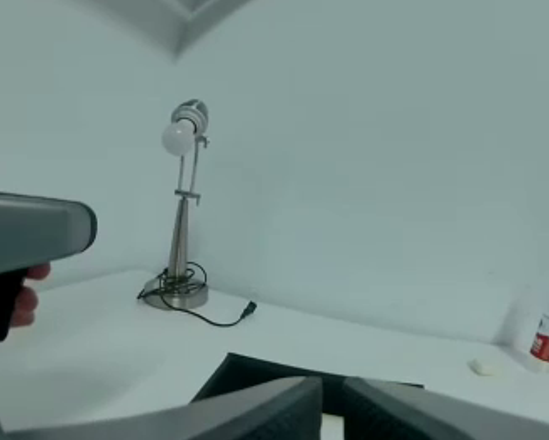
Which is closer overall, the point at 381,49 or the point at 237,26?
the point at 381,49

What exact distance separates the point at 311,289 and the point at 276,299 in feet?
0.333

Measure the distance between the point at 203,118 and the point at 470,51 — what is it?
65.1 cm

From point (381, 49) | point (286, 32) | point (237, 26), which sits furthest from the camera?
point (237, 26)

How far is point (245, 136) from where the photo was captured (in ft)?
2.265

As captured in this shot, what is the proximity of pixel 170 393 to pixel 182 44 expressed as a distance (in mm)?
1000

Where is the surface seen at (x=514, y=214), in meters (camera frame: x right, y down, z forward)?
(0.546, -0.031, 0.427)

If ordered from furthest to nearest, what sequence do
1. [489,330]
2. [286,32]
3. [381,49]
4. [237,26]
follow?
[237,26] → [286,32] → [381,49] → [489,330]

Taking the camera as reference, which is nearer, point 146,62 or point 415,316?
point 415,316

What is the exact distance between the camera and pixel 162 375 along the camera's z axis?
318mm

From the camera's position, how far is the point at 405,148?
53.1 centimetres

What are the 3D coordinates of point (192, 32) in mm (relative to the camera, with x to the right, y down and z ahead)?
(-304, -646, 796)

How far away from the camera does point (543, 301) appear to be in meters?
0.384

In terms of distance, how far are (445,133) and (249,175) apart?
49.9cm

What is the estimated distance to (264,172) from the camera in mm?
665

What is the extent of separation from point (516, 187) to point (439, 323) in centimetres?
38.1

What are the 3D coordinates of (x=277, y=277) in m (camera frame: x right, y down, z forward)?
(0.006, 0.149, 0.644)

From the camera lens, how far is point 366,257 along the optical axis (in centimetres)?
56.0

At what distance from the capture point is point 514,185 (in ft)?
1.405

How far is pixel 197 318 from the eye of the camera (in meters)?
0.505

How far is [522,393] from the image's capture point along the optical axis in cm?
24.7

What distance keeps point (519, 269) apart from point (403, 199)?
33.9 cm

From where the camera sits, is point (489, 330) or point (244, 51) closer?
point (489, 330)
